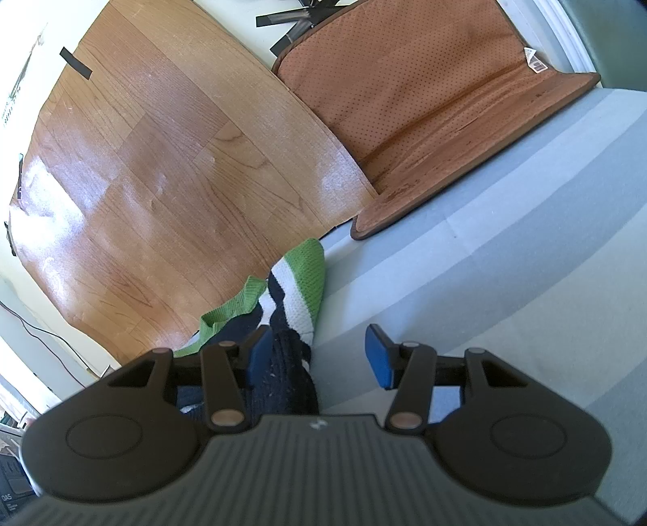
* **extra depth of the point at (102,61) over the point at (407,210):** 0.048 m
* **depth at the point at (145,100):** 0.349 m
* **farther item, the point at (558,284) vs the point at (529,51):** the point at (529,51)
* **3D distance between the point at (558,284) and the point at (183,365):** 0.151 m
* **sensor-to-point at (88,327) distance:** 0.570 m
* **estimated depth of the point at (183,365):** 0.083 m
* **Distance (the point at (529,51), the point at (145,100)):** 0.559 m
